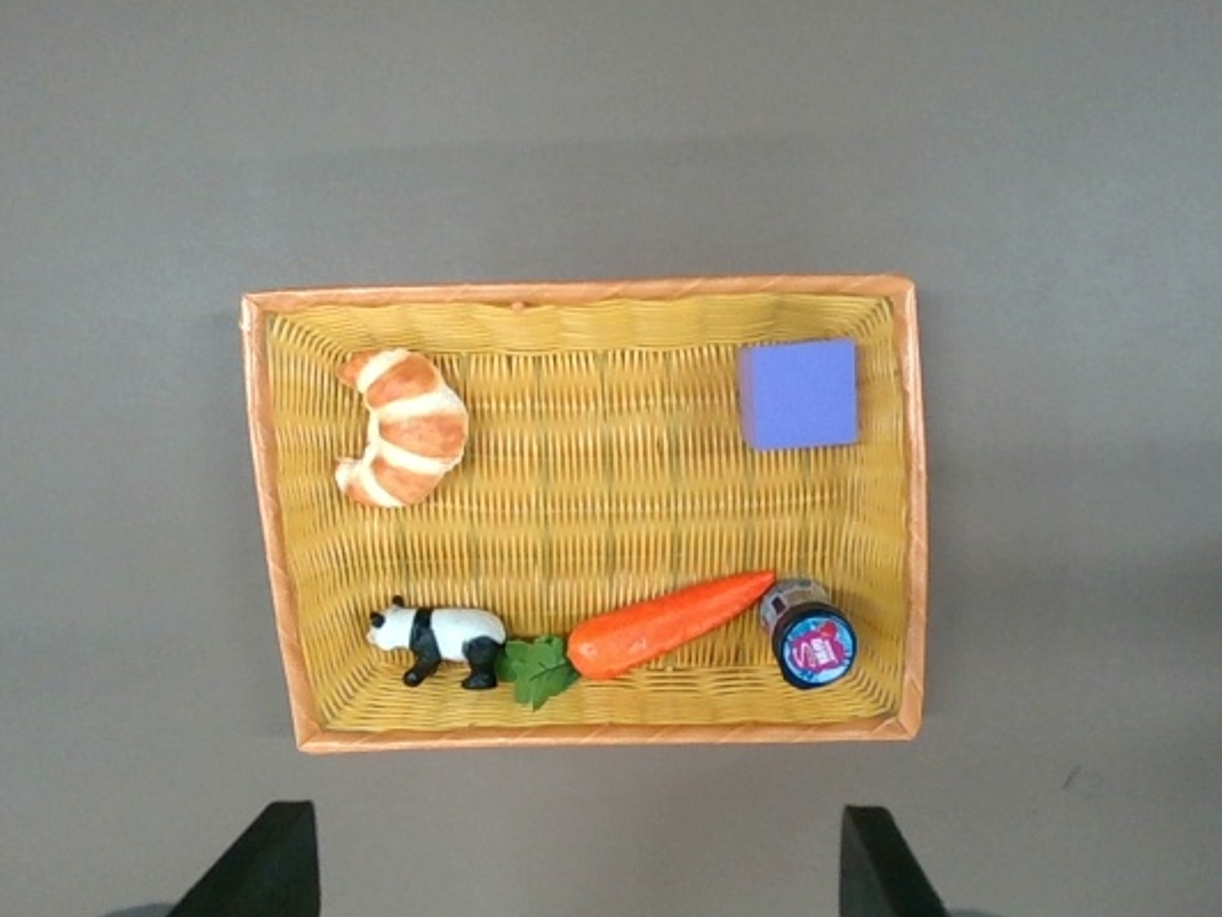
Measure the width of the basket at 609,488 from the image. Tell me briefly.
The span of the basket at 609,488 from edge to edge is 27.8 cm.
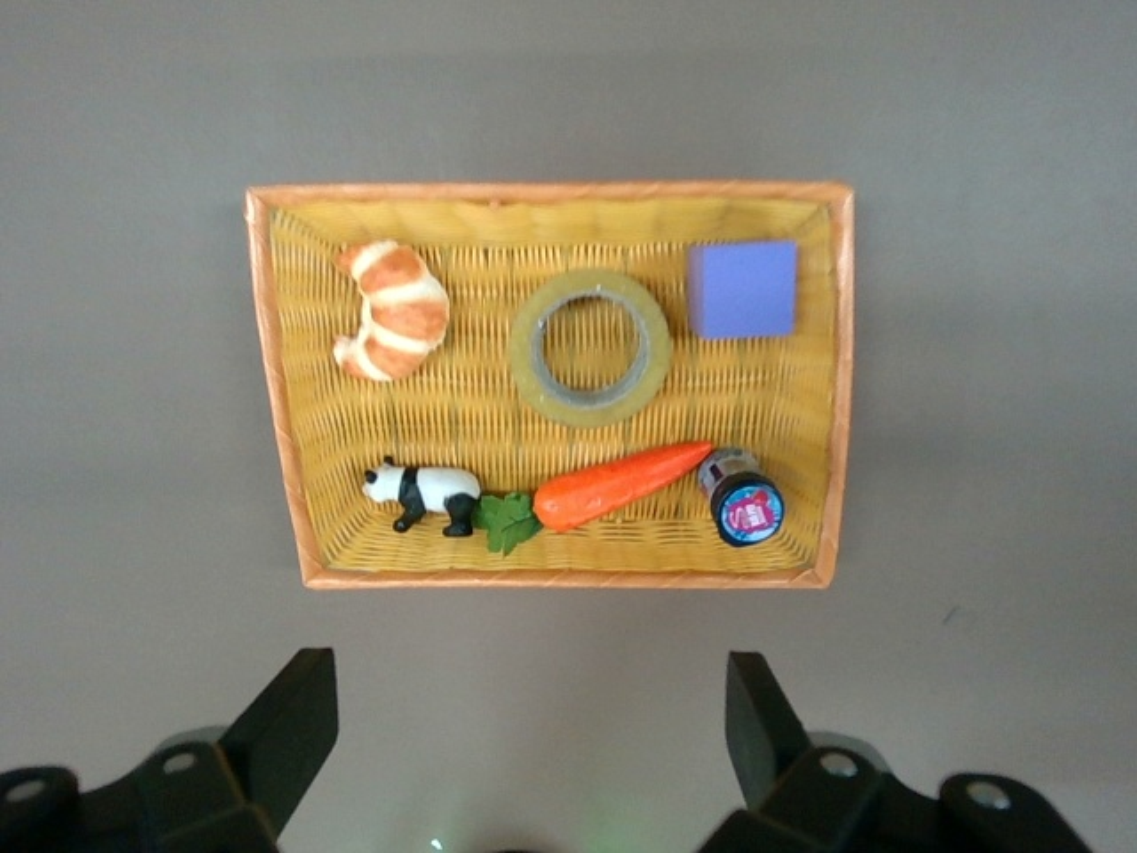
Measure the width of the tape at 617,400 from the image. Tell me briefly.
The span of the tape at 617,400 from edge to edge is 11.0 cm.
